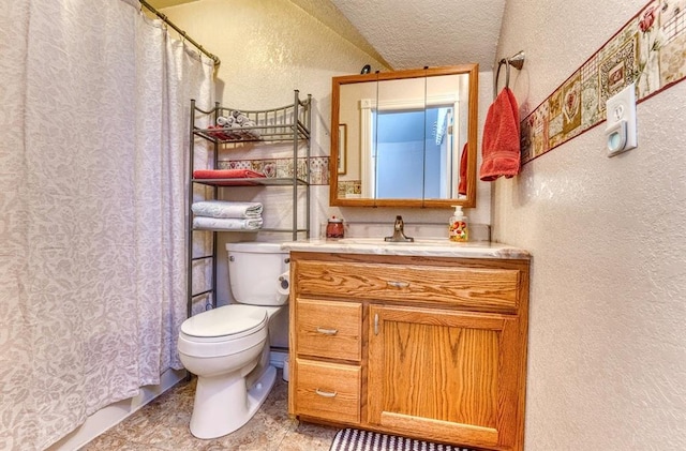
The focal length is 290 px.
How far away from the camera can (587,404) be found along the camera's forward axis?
634 mm

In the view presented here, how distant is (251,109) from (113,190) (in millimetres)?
955

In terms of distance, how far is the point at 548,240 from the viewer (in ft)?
2.81

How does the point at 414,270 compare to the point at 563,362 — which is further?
the point at 414,270

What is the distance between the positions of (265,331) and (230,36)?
73.1 inches

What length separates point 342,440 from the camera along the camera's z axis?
47.9 inches

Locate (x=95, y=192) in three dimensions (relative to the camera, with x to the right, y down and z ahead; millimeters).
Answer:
(-1031, -139, 1201)

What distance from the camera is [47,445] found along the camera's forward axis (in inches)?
39.9

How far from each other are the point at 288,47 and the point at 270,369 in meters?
1.99

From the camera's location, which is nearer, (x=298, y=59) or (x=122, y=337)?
(x=122, y=337)

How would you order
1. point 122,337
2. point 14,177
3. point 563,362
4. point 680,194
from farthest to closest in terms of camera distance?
point 122,337 > point 14,177 > point 563,362 > point 680,194

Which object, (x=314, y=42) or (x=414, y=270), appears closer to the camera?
(x=414, y=270)

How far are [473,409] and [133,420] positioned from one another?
149 centimetres

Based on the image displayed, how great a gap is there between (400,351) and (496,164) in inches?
31.6

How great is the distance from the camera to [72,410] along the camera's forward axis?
1.10m

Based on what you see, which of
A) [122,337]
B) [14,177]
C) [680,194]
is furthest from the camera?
[122,337]

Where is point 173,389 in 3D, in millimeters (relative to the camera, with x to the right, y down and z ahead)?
(-937, 905, 1588)

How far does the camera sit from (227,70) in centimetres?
191

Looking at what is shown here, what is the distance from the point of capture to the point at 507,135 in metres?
1.07

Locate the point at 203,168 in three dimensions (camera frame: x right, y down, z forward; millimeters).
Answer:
(-886, -360, 1823)

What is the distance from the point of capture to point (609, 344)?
57 cm

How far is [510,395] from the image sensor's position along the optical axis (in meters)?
1.02

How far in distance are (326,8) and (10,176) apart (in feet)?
5.03
